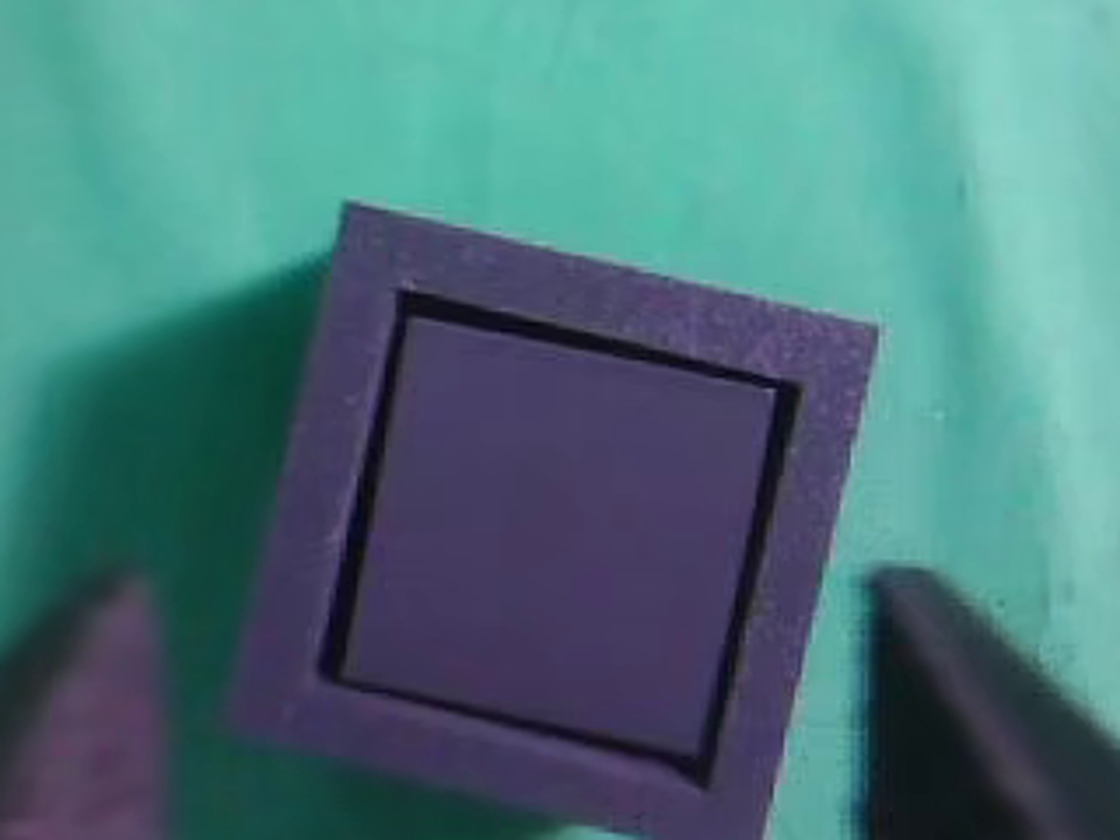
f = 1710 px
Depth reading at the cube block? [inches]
9.7 inches

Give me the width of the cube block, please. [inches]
3.0 inches

